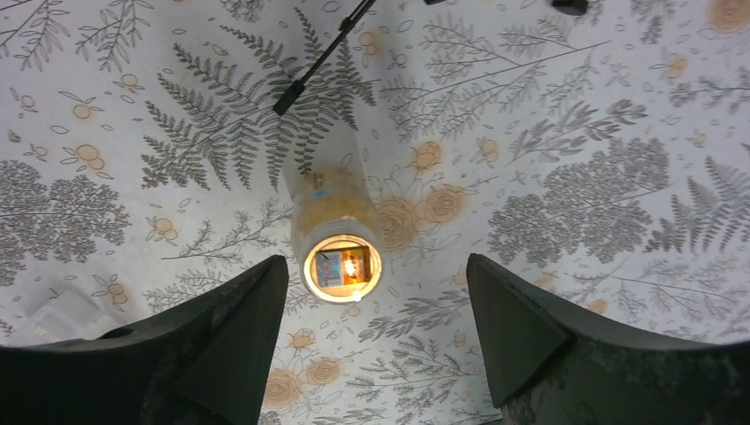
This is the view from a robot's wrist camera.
> Which way, and how far, should the hand shift sideways to be centered on the jar?
Roughly 1.8 cm to the left for the jar.
> Need depth of the jar from the camera.
About 17.5 cm from the camera.
